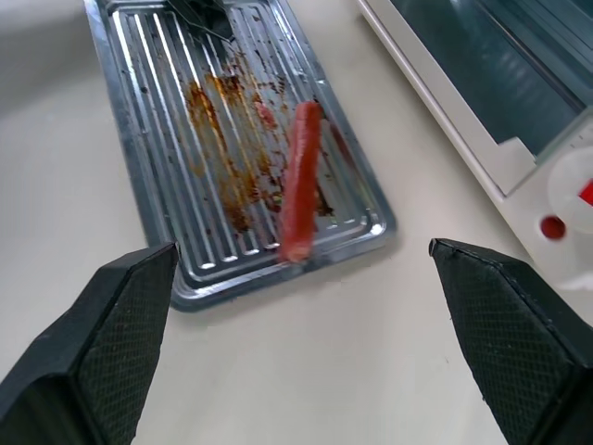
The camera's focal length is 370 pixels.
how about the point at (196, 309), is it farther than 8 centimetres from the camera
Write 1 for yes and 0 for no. 1
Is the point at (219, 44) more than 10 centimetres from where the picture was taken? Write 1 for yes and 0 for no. 1
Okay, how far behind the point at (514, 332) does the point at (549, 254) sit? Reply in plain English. The offset in depth of the point at (549, 254) relative to the point at (514, 332) is 13.8 centimetres.
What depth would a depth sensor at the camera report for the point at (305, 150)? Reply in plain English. The z-distance from the camera to the point at (305, 150) is 23.0 centimetres.
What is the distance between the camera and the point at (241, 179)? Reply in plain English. The point at (241, 179) sits 22.9 centimetres from the camera.
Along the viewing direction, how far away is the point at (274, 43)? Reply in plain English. The point at (274, 43) sits 28.6 centimetres from the camera.
